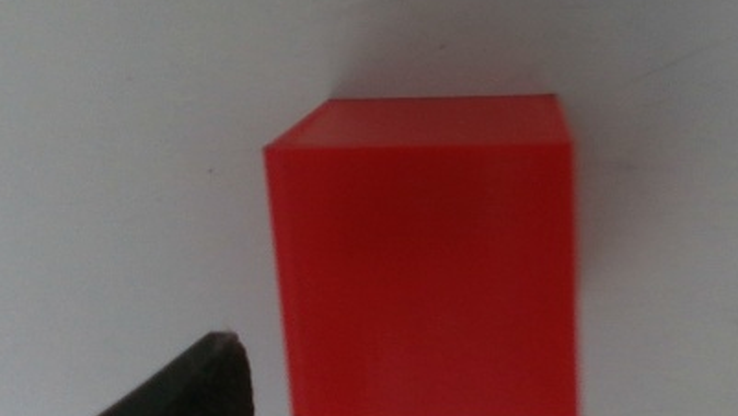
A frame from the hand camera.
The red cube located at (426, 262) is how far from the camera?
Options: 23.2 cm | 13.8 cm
13.8 cm

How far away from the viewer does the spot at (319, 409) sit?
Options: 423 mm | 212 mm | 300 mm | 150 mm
150 mm

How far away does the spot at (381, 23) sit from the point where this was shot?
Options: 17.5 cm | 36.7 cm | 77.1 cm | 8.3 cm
17.5 cm

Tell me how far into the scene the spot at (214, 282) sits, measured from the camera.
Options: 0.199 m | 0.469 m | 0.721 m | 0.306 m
0.199 m

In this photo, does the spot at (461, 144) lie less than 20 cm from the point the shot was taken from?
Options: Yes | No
Yes

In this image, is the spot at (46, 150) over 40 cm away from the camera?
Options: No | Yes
No

